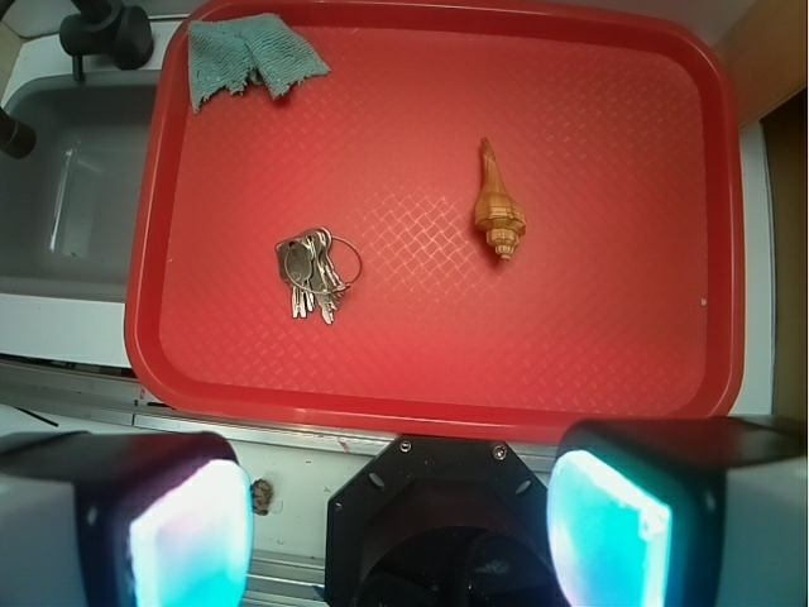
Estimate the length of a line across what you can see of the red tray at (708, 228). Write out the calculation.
Real size ≈ 42.2 cm
Edge pixels: (140, 198), (741, 233)
Apparent size = √((741 - 140)² + (233 - 198)²) = 602 px
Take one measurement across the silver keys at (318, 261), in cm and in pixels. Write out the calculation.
Real size ≈ 6.0 cm
Edge pixels: (309, 230), (334, 317)
Apparent size = √((334 - 309)² + (317 - 230)²) = 91 px
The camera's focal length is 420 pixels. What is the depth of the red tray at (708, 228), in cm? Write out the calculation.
Depth = focal length · real size / apparent size = 420 · 42.2 / 602 = 29.4 cm
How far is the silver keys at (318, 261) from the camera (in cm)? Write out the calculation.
Depth = focal length · real size / apparent size = 420 · 6.0 / 91 = 27.7 cm
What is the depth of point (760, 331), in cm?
28.1
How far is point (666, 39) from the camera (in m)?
0.286
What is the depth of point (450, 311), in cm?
28.6
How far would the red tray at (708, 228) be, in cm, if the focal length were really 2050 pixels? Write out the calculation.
Depth = focal length · real size / apparent size = 2050 · 42.2 / 602 = 143.7 cm
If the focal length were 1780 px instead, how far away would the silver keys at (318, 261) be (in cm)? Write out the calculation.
Depth = focal length · real size / apparent size = 1780 · 6.0 / 91 = 117.4 cm
